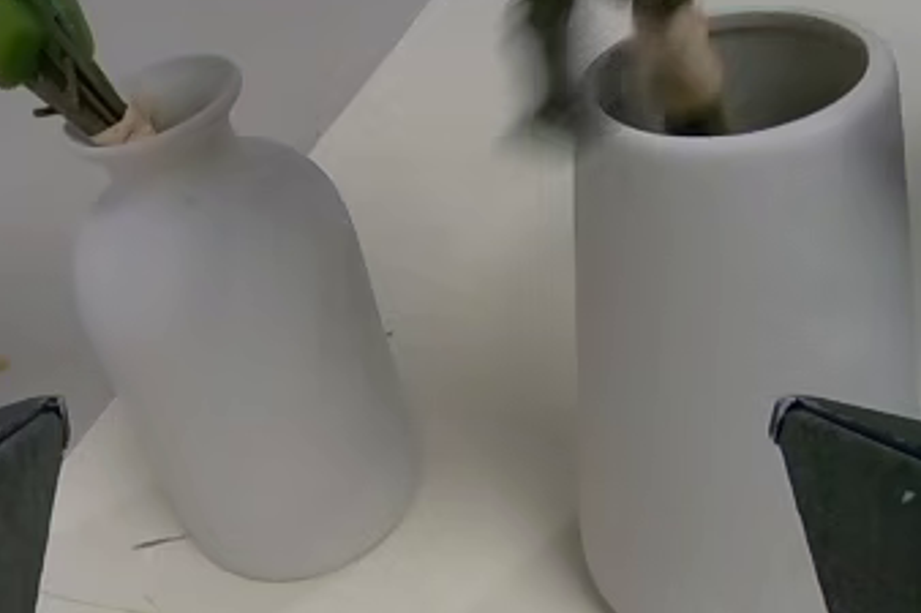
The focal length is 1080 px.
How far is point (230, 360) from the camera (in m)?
0.265
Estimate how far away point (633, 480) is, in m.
0.233
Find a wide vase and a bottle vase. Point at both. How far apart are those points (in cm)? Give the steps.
Wide vase: at (731, 355), depth ~ 20.2 cm
Bottle vase: at (238, 355), depth ~ 26.5 cm
Offset in the image plane ~ 9.7 cm
Depth offset = 26.5 - 20.2 = 6.3 cm
Total distance = sqrt(offset in the image plane**2 + depth offset**2) = sqrt(9.7**2 + 6.3**2) = 11.6 cm
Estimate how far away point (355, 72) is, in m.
0.552
